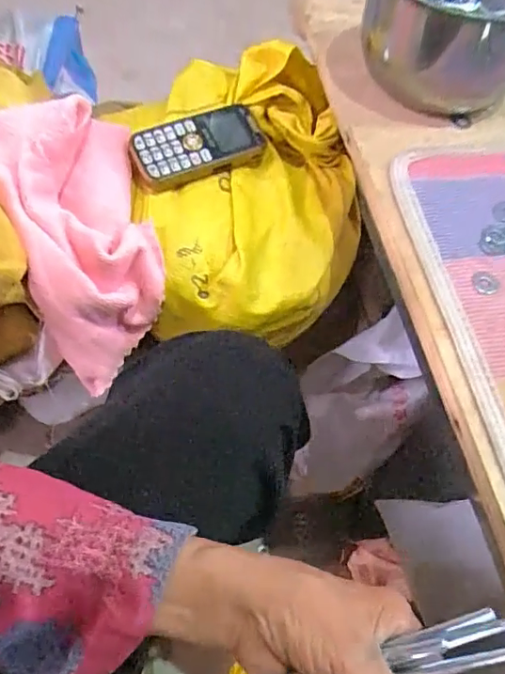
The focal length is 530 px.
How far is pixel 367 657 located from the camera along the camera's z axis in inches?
8.96

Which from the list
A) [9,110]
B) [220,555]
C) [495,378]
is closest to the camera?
[220,555]

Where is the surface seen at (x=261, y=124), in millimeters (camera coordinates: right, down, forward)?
(9, -209, 555)

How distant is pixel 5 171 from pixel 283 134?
26.5cm

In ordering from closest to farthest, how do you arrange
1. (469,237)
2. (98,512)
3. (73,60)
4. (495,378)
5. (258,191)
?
(98,512)
(495,378)
(469,237)
(258,191)
(73,60)

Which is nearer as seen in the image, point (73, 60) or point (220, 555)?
point (220, 555)

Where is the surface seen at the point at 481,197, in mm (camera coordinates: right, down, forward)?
(185, -110, 442)

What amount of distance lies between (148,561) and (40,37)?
69.8cm

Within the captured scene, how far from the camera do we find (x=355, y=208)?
0.559 metres

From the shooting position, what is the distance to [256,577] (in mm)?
252

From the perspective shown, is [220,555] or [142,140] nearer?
[220,555]

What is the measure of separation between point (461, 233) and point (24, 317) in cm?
43.0

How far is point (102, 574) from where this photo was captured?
27.0cm

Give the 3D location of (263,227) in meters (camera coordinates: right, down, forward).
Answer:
(0.011, -0.102, 0.517)

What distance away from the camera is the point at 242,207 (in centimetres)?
52.2

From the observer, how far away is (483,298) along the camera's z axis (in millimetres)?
387

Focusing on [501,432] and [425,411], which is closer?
[501,432]

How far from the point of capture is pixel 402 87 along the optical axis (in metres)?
0.509

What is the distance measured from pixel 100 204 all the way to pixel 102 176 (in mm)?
25

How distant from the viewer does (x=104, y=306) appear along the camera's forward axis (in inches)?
19.01

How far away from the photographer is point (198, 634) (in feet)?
0.863

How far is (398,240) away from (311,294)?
10.8 centimetres

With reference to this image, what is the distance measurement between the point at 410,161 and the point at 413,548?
349 mm
